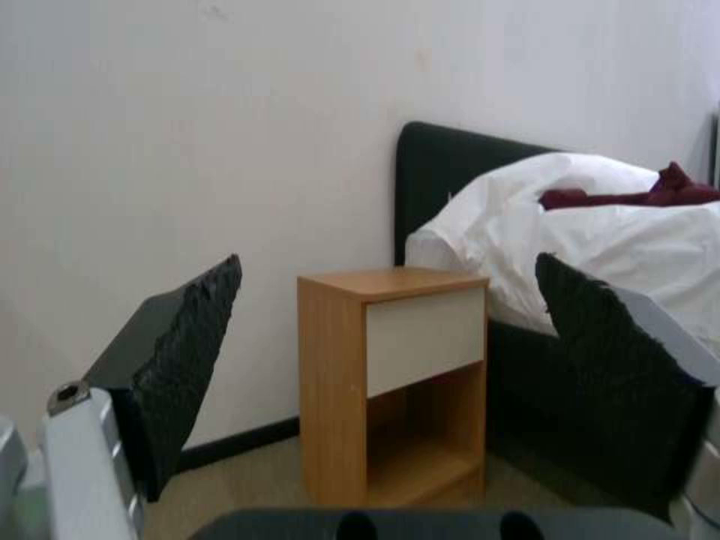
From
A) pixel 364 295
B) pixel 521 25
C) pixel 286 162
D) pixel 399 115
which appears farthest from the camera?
pixel 521 25

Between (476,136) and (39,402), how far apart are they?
1.58 metres

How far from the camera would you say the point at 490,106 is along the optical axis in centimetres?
166.0

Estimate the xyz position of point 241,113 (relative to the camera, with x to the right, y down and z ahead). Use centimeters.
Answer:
(-36.7, -35.8, 109.9)

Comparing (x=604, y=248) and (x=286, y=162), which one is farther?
(x=286, y=162)

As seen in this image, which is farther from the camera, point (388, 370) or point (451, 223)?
point (451, 223)

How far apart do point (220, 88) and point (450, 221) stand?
733 millimetres

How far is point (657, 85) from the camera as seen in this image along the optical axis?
254.2 centimetres

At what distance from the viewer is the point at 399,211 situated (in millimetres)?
1424

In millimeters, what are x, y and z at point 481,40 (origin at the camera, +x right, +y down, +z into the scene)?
(525, -762, 1601)

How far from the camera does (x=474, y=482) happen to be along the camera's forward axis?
0.96 meters

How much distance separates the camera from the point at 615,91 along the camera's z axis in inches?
88.14

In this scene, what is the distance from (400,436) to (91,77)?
1100mm

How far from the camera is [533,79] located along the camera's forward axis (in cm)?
181.2

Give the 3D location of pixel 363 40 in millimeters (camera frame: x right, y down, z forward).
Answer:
(4, -616, 1296)

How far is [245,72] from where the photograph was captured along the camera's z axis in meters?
1.10

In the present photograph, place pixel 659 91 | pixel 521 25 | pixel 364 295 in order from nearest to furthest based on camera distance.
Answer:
1. pixel 364 295
2. pixel 521 25
3. pixel 659 91

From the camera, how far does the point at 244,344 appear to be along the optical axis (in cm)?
114.7

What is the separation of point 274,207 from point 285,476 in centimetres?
61.6

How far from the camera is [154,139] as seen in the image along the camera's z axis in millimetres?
983

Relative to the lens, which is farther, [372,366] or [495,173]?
[495,173]

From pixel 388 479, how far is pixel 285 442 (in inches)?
17.39

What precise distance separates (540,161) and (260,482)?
1.13 metres
